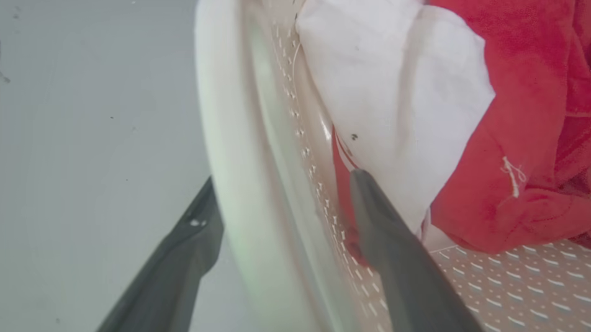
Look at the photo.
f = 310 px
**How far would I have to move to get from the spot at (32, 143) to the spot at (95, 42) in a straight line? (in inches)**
about 4.1 inches

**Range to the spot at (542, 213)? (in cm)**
about 18.2 centimeters

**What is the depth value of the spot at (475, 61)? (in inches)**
about 6.7 inches

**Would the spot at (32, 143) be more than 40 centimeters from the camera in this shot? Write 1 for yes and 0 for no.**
0

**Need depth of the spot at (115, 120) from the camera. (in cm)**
about 25.3 centimeters

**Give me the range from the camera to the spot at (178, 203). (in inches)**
about 10.1 inches

